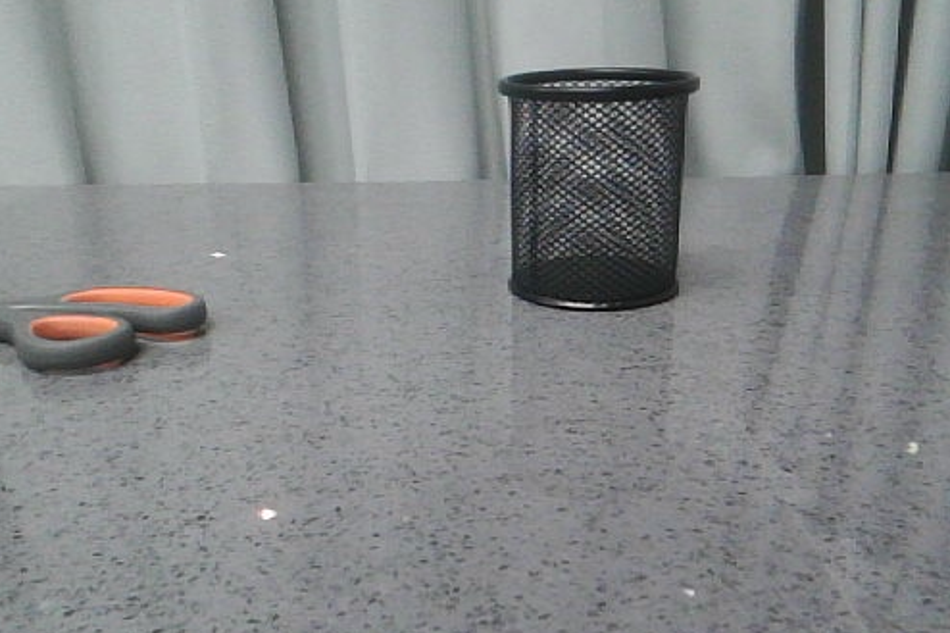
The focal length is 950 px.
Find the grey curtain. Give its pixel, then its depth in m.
(116, 66), 0.715 m
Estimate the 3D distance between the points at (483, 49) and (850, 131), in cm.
28.4
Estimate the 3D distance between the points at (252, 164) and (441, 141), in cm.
14.0
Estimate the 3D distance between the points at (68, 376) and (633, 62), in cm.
46.6
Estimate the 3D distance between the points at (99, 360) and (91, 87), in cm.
45.4
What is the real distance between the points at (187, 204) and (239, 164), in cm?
7.7
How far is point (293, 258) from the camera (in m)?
0.73
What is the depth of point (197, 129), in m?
0.73
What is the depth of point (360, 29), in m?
0.66
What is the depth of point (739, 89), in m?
0.72
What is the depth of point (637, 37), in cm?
66.2
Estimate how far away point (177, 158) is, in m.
0.73
